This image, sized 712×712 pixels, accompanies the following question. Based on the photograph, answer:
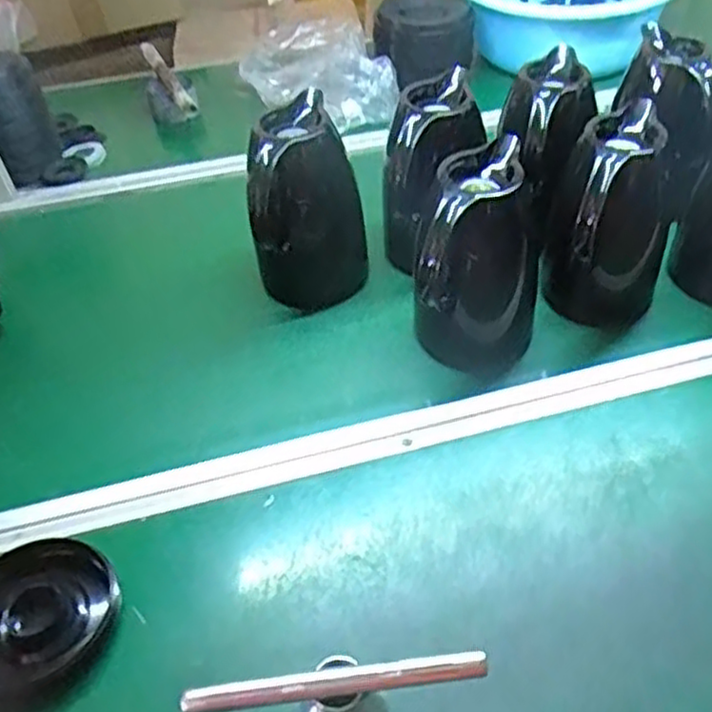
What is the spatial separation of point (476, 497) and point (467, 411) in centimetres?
9.6

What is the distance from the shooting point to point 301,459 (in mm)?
695

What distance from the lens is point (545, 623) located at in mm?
569

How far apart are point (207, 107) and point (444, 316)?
2.310ft

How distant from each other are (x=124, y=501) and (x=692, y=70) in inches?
29.62

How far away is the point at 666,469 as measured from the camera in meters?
0.66

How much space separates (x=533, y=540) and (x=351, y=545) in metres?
0.16

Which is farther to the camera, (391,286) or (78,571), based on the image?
(391,286)

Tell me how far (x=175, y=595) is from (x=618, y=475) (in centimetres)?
39.9

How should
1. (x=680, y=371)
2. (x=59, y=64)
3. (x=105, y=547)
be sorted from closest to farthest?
(x=105, y=547), (x=680, y=371), (x=59, y=64)

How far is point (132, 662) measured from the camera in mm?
568

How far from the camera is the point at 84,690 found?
0.55 metres

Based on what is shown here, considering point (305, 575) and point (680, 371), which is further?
point (680, 371)

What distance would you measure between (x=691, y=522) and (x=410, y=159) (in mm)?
440

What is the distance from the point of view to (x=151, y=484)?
0.69 meters

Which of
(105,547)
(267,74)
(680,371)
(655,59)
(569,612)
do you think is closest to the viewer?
(569,612)

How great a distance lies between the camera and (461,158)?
68.9 cm

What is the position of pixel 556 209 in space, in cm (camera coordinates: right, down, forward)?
(21.4, -15.6, 77.0)

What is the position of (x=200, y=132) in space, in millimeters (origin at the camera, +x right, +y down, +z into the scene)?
(-259, -374, 1251)

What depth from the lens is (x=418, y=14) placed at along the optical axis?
1.17 metres

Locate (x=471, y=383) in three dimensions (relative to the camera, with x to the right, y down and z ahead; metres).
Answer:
(0.121, 0.028, 0.760)

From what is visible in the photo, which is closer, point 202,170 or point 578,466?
point 578,466

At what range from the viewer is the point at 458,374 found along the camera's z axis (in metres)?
0.76
